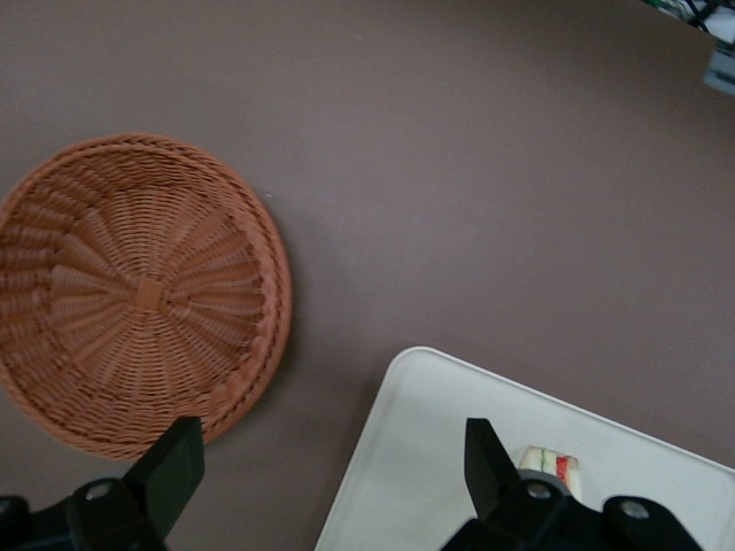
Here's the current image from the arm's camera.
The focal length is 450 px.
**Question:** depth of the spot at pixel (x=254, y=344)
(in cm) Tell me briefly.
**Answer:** The estimated depth of the spot at pixel (x=254, y=344) from the camera is 42.5 cm.

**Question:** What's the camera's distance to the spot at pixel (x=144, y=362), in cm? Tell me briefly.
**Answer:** The spot at pixel (x=144, y=362) lies at roughly 44.0 cm from the camera.

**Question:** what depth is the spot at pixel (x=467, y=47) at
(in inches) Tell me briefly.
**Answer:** From the lens, the spot at pixel (x=467, y=47) is about 17.4 in away.

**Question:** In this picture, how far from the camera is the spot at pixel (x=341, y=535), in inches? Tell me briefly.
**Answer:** Looking through the camera, the spot at pixel (x=341, y=535) is about 17.4 in away.

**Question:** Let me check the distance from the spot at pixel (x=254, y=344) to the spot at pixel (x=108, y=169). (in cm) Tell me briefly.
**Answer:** The distance from the spot at pixel (x=254, y=344) to the spot at pixel (x=108, y=169) is 21.4 cm.

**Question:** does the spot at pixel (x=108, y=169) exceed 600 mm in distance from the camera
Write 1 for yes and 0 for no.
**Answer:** 0

